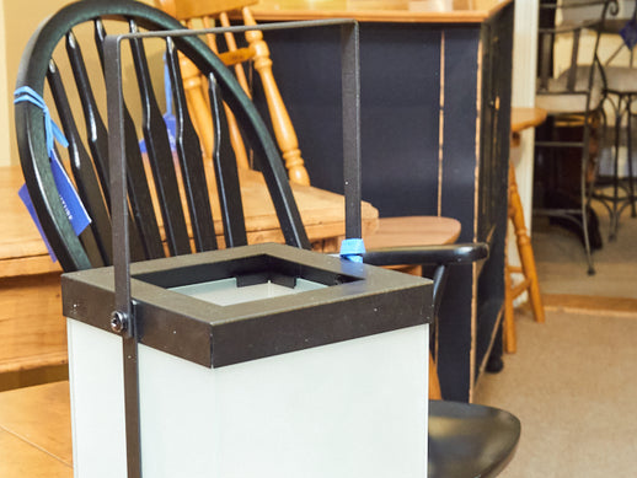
In the real scene, the black metal trim at pixel (261, 317) and the chair back slat at pixel (134, 183) are separated by 3.4 ft, point to point.
Seen from the camera, of the chair back slat at pixel (134, 183) and the black metal trim at pixel (261, 317) the further one is the chair back slat.
